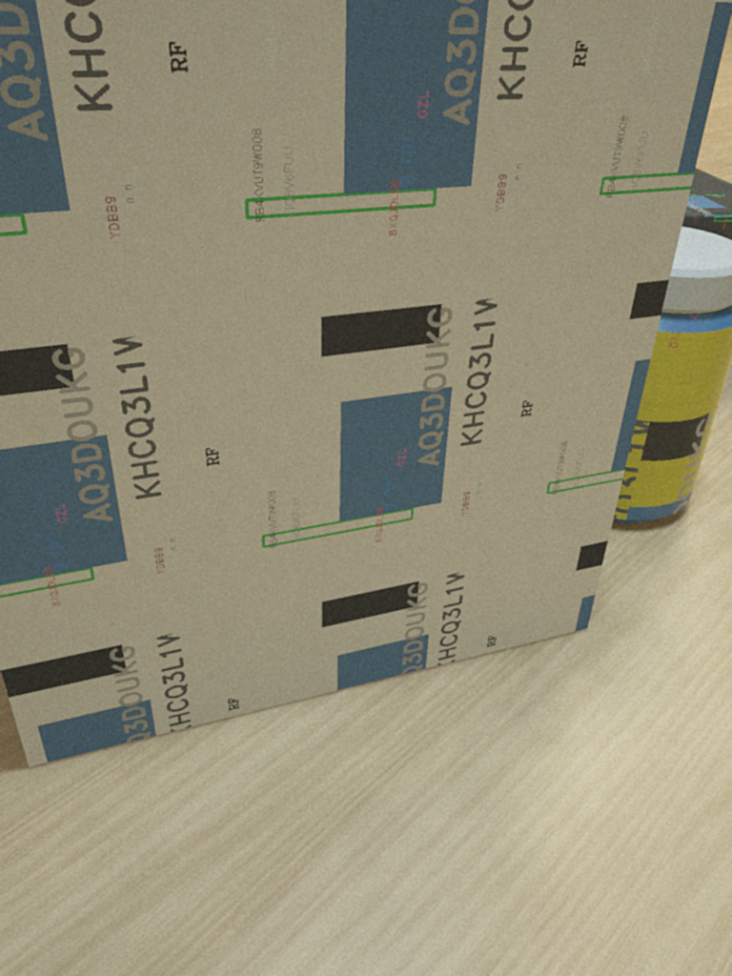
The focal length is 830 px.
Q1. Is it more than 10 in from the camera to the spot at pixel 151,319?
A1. nope

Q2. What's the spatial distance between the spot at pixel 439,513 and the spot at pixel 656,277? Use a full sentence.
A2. The vector from the spot at pixel 439,513 to the spot at pixel 656,277 has a length of 3.2 in.

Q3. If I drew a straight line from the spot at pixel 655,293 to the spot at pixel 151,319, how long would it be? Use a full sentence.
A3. The vector from the spot at pixel 655,293 to the spot at pixel 151,319 has a length of 4.9 in.

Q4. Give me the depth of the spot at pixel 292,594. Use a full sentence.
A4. In this image, the depth of the spot at pixel 292,594 is roughly 8.8 in.

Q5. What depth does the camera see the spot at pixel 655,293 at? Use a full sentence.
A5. The spot at pixel 655,293 sits 8.3 in from the camera.

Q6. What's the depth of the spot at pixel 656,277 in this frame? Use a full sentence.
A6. The depth of the spot at pixel 656,277 is 8.2 in.

